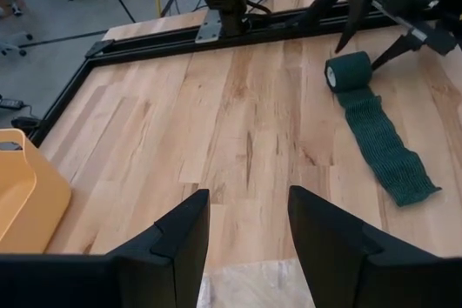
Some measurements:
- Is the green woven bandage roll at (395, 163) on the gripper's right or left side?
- right
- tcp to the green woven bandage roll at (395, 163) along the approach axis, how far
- roughly 206 millimetres
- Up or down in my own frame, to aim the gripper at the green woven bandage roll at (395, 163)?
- down
